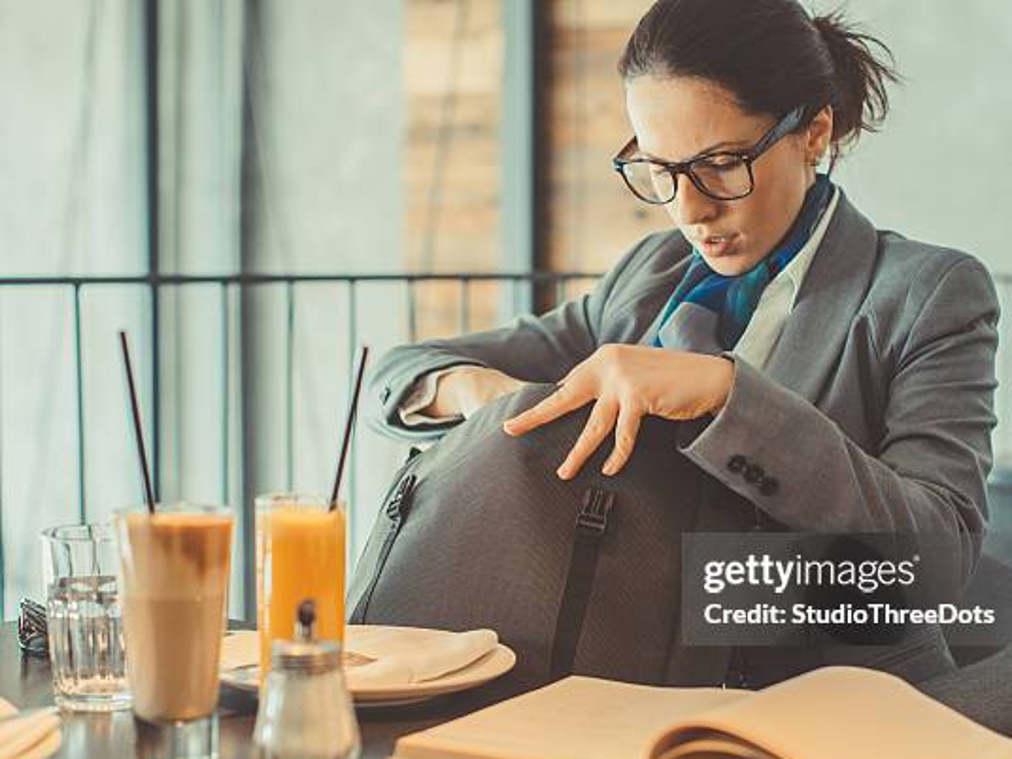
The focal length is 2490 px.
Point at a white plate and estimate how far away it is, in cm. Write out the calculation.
Location: (365, 644)
Opposite edges: (225, 659), (512, 667)
Size in the image = sqrt((512 - 225)**2 + (667 - 659)**2) = 287 px
Actual size ~ 18.3 cm
Distance from the camera = focal length * actual size / size in the image = 2490 * 18.3 / 287 = 158.8 cm
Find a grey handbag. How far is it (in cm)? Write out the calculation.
Location: (550, 548)
Opposite edges: (376, 522), (754, 525)
Size in the image = sqrt((754 - 376)**2 + (525 - 522)**2) = 378 px
Actual size ~ 25.8 cm
Distance from the camera = focal length * actual size / size in the image = 2490 * 25.8 / 378 = 170.0 cm
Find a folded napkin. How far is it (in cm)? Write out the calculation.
Location: (384, 654)
Opposite edges: (221, 656), (495, 646)
Size in the image = sqrt((495 - 221)**2 + (656 - 646)**2) = 274 px
Actual size ~ 17.5 cm
Distance from the camera = focal length * actual size / size in the image = 2490 * 17.5 / 274 = 159.0 cm
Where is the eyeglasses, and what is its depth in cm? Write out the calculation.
Location: (699, 168)
Opposite edges: (625, 184), (797, 127)
Size in the image = sqrt((797 - 625)**2 + (184 - 127)**2) = 181 px
Actual size ~ 14.9 cm
Distance from the camera = focal length * actual size / size in the image = 2490 * 14.9 / 181 = 205.0 cm
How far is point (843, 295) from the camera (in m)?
2.05
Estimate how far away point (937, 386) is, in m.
1.95
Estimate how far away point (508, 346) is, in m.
2.37
